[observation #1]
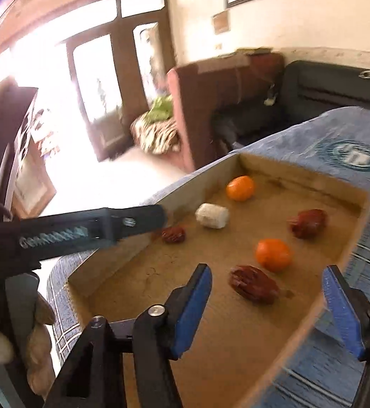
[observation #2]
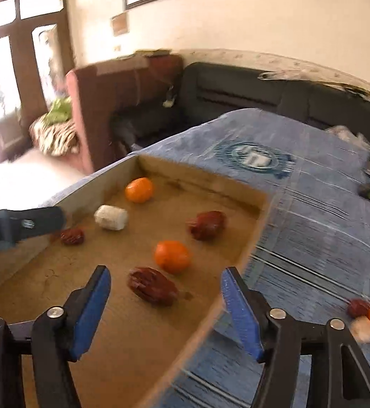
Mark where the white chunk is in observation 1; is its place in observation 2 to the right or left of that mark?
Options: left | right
left
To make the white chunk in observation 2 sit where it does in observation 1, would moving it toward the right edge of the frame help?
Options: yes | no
yes
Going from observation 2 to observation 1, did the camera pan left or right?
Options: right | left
left
